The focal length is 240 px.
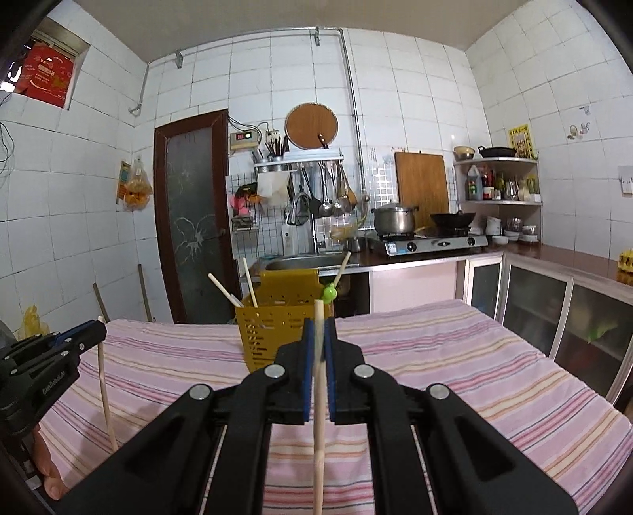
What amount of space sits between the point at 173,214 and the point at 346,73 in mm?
1721

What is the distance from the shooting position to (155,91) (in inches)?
53.72

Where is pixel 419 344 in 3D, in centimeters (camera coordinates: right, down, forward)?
(19.4, 15.9, 41.5)

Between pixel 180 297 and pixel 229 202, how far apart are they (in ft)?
2.808

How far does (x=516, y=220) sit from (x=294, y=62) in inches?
83.97

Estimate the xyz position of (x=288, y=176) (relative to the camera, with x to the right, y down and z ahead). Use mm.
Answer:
(-189, -537, 1507)

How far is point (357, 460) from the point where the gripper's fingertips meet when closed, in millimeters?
197

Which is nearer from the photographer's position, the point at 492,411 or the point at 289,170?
the point at 492,411

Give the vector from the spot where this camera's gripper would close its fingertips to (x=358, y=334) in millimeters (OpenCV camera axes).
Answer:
(82, 116, 352)

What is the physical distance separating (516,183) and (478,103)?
3.151 ft

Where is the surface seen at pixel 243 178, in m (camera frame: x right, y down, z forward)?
(-0.515, -0.567, 1.569)

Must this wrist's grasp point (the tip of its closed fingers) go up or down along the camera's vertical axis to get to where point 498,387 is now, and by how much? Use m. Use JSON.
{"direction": "down", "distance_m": 0.146}

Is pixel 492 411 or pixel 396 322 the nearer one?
pixel 492 411

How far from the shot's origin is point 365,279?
3.867ft

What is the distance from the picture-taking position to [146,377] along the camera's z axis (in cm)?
33.3

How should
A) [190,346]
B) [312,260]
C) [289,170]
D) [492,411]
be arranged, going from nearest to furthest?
[492,411] < [190,346] < [312,260] < [289,170]

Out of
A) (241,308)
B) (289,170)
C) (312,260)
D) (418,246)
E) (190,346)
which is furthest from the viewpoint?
(289,170)

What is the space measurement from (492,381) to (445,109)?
213.5 centimetres

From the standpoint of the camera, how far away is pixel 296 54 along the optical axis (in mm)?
1422

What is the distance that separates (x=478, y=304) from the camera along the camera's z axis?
1.239 m

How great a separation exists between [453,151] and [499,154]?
0.427 meters

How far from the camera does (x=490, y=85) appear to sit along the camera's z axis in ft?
4.489

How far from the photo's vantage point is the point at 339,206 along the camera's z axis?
5.153ft

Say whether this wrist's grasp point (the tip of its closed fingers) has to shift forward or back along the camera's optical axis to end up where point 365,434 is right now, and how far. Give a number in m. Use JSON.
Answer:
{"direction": "forward", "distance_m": 0.104}

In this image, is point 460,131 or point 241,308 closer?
point 241,308

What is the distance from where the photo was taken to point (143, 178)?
1.433m

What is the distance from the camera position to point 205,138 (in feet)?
4.966
